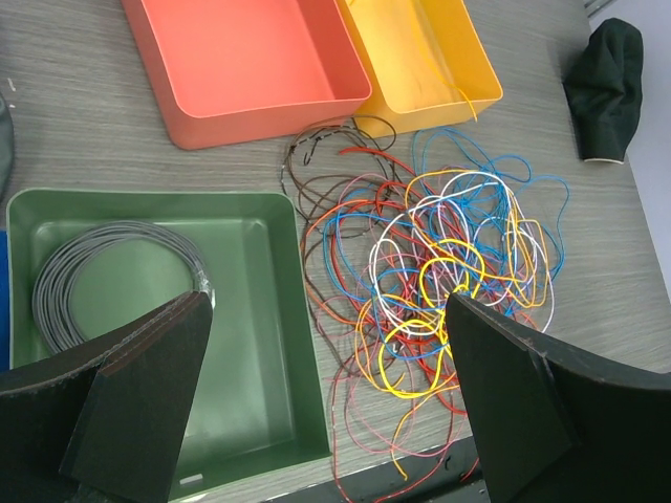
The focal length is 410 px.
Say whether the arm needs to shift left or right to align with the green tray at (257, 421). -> left
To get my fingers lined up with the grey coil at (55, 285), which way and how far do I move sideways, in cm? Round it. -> Looks like 19 cm to the left.
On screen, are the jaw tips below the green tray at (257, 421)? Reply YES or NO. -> NO.
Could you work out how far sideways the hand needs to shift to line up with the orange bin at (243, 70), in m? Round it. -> 0.08 m to the left or so.
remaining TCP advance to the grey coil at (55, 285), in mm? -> 80 mm in the pointing direction.
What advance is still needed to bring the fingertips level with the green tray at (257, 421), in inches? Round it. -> Looks like 1 in.
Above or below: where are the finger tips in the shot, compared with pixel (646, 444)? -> In the shot, the finger tips are above pixel (646, 444).
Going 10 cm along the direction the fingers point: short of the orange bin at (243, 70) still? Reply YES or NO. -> YES
